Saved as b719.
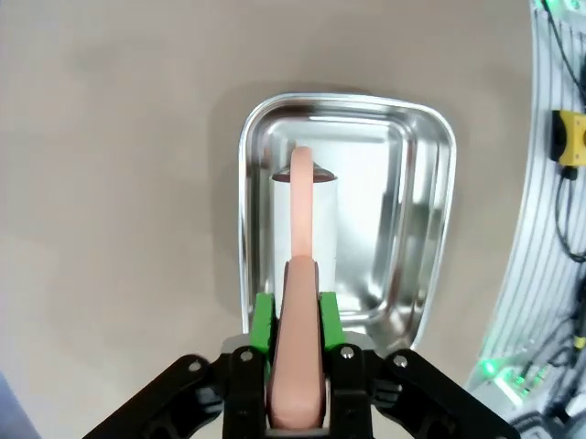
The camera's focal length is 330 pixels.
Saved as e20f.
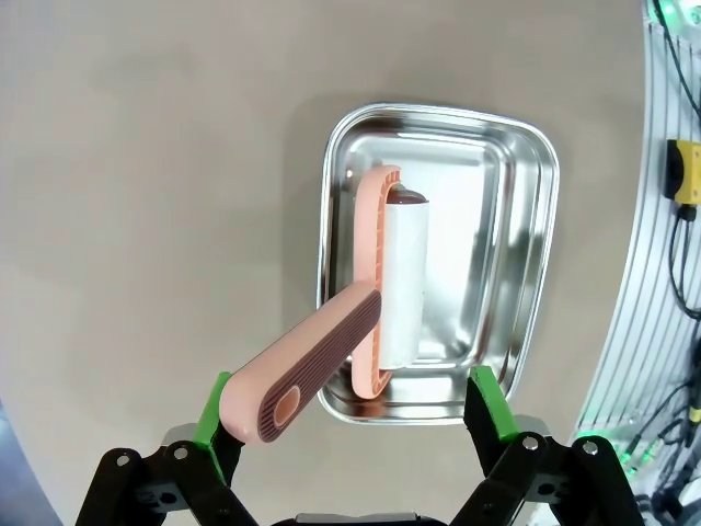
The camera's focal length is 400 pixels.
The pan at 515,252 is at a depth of 0.240m.
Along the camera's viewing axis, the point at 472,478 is 0.328m out.
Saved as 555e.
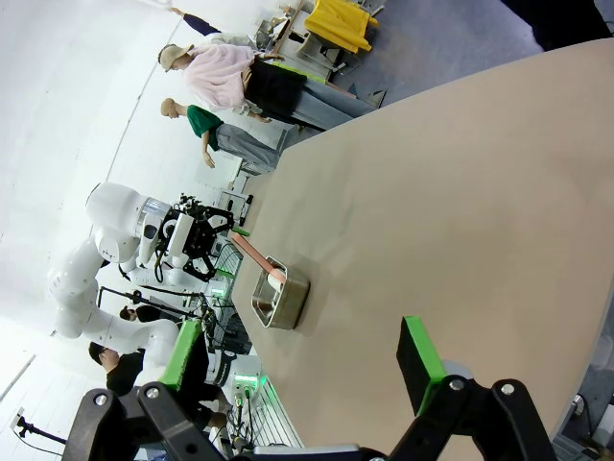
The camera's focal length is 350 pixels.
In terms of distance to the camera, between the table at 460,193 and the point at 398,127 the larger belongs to the point at 398,127.
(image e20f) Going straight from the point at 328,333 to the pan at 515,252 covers 0.149m.
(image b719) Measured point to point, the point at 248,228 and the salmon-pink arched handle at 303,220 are 0.036m apart.
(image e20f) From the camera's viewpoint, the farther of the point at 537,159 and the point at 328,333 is the point at 537,159.
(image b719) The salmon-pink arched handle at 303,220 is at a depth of 0.171m.
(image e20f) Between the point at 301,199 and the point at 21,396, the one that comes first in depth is the point at 301,199.
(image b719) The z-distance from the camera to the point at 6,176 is 0.216m.
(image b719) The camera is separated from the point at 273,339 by 0.120m.
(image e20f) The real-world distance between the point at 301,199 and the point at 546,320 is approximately 0.202m.
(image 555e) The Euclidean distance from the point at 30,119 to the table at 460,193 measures 5.768m.
